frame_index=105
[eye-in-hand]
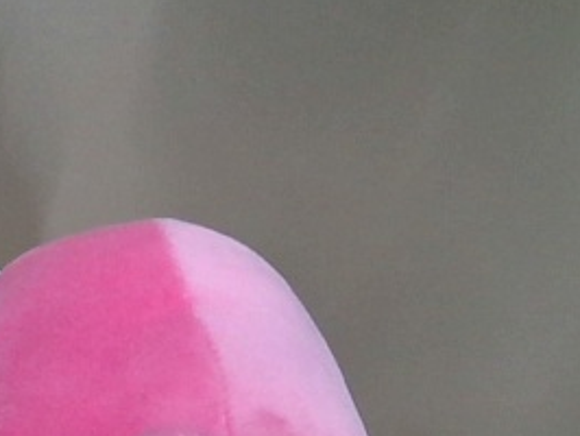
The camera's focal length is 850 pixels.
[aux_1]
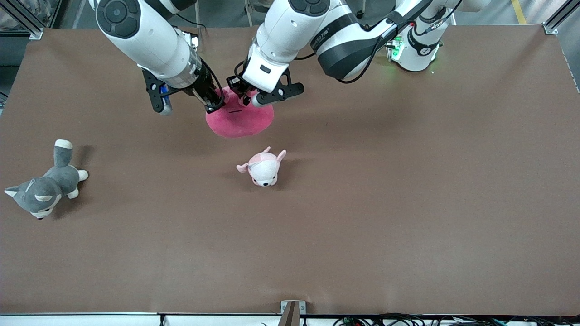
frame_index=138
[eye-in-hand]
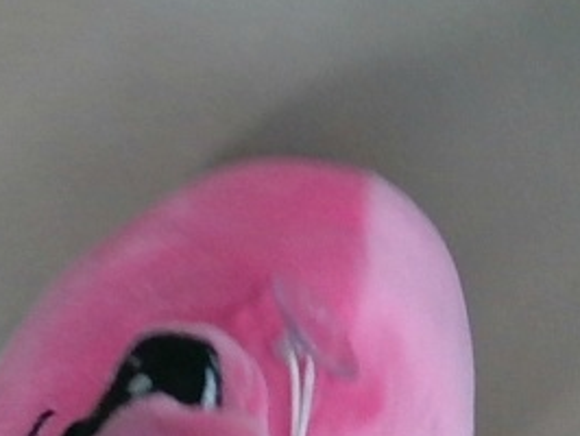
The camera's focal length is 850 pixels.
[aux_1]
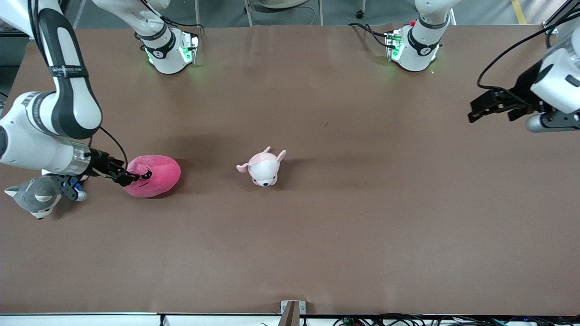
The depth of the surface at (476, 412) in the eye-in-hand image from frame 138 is 12.9 inches.
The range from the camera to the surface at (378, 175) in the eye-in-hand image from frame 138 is 12.0 inches.
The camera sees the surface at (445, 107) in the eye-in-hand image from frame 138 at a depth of 11.9 inches.
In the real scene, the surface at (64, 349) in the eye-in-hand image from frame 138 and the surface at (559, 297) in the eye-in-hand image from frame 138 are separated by 7.5 inches, point to point.
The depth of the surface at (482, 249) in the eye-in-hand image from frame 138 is 12.3 inches.
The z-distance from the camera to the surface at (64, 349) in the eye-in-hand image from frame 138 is 8.1 inches.
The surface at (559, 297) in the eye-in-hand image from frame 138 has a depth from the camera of 12.5 inches.
